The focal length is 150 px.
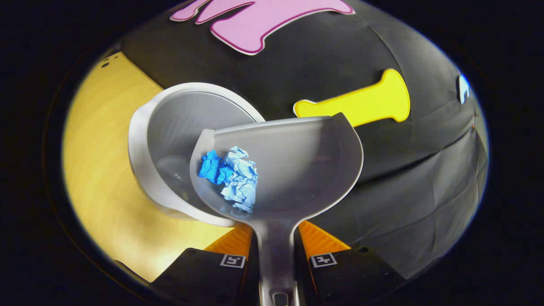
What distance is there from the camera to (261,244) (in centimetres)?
8.7

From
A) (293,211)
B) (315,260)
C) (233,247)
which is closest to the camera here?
(315,260)

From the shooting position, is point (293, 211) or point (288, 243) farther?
point (293, 211)

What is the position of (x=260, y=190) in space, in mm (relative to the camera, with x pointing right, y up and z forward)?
(-13, -47, 156)

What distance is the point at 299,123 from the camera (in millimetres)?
171

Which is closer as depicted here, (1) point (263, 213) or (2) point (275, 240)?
(2) point (275, 240)

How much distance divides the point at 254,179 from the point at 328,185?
84mm

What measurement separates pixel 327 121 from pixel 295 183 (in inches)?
3.76

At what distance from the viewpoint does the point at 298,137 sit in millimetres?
169

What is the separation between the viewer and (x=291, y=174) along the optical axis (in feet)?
0.518

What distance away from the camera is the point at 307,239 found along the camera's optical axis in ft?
0.287

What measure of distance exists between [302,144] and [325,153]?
0.098ft

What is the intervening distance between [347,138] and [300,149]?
0.057m

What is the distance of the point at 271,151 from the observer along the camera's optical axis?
0.555 ft

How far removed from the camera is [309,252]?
0.229 feet

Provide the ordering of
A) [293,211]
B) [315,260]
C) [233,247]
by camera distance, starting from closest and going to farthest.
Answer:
1. [315,260]
2. [233,247]
3. [293,211]

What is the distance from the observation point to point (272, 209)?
140 mm

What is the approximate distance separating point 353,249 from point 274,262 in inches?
2.14

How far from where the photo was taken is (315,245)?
0.251 feet

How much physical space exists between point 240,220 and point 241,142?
107 mm

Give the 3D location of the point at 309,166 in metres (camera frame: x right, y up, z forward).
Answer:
(0.043, -0.017, 0.157)

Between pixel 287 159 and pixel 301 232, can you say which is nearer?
pixel 301 232

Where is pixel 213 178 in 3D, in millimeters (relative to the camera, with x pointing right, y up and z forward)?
(-64, -31, 147)
